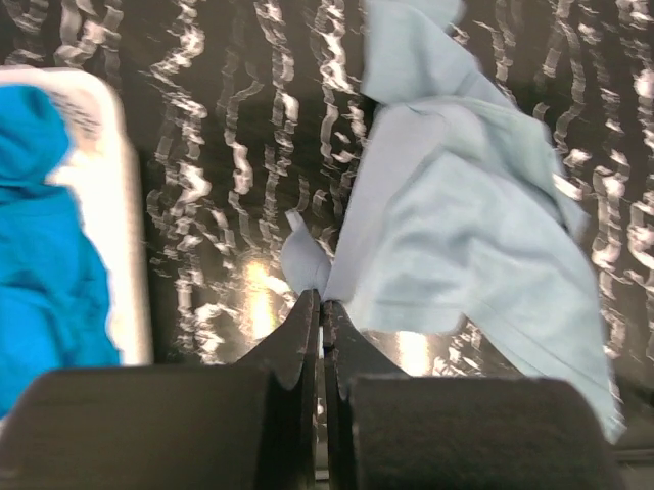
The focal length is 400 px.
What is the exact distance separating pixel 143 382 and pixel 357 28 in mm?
452

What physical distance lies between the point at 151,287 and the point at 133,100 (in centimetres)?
20.0

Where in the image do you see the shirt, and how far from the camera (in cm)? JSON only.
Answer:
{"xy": [460, 214], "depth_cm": 33.8}

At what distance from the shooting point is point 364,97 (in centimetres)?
41.5

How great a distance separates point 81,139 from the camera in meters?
0.355

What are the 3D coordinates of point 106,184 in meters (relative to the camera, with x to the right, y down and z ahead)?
(-0.199, -0.058, 0.354)

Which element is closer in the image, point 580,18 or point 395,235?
point 395,235

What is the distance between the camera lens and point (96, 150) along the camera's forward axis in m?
0.355

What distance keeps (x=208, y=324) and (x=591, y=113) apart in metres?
0.459

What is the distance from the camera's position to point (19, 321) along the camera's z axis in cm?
37.0

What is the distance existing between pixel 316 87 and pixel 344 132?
56 mm

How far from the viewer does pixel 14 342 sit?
37.5 cm

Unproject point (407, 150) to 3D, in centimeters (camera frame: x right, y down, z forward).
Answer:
(6.3, -7.9, 32.0)

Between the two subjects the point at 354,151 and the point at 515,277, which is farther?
the point at 354,151

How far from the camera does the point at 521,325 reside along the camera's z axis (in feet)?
1.258

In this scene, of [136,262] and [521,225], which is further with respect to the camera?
[136,262]

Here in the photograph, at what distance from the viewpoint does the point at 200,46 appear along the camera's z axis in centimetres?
41.7

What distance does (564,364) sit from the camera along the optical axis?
40.1cm
